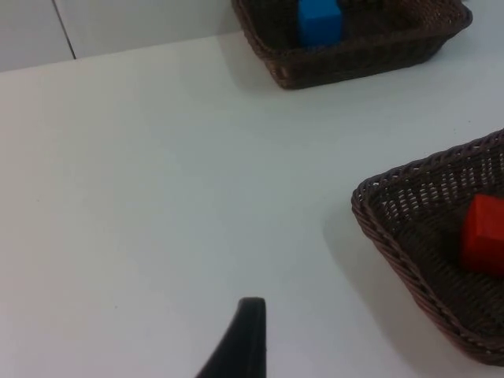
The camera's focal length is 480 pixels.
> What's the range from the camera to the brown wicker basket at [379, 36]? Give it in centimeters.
61.1 centimetres
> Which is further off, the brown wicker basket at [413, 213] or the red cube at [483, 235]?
the brown wicker basket
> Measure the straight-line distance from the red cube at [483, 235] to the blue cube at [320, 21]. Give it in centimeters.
36.8 centimetres
